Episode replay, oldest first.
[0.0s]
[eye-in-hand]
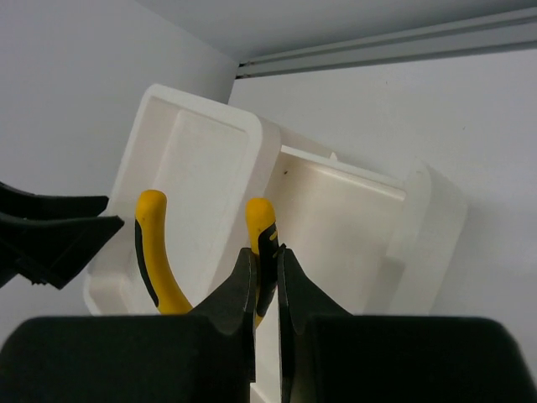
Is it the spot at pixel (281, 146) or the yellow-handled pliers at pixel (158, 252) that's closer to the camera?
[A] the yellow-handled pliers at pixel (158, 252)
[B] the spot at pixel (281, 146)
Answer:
[A] the yellow-handled pliers at pixel (158, 252)
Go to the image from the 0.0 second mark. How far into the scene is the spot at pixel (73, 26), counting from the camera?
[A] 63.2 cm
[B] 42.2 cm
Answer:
[A] 63.2 cm
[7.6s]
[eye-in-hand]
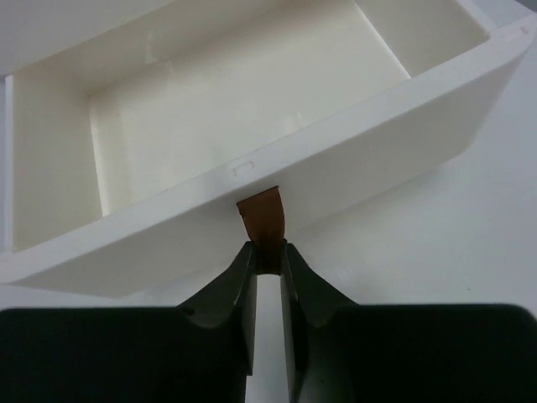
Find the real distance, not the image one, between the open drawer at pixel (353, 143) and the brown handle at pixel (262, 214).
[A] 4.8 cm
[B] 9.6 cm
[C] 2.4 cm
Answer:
[A] 4.8 cm
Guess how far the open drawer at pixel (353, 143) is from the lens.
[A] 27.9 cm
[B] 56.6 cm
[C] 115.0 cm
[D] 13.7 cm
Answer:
[D] 13.7 cm
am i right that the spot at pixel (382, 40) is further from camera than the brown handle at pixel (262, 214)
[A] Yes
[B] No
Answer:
[A] Yes
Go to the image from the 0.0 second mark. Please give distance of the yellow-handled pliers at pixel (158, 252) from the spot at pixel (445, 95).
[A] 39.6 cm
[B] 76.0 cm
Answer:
[A] 39.6 cm
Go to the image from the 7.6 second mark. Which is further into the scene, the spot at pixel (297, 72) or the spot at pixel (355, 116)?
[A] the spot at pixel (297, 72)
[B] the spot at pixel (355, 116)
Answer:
[A] the spot at pixel (297, 72)
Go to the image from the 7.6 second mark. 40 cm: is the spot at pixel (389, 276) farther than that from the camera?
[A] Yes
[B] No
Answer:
[B] No
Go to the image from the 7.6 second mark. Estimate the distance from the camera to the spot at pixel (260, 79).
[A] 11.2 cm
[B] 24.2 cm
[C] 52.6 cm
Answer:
[B] 24.2 cm
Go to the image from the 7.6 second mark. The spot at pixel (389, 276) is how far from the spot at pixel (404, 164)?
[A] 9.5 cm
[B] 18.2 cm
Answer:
[A] 9.5 cm
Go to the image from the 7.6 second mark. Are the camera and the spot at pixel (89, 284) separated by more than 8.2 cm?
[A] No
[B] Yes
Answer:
[B] Yes
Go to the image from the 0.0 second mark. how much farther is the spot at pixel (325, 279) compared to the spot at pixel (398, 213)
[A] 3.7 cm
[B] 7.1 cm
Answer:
[A] 3.7 cm
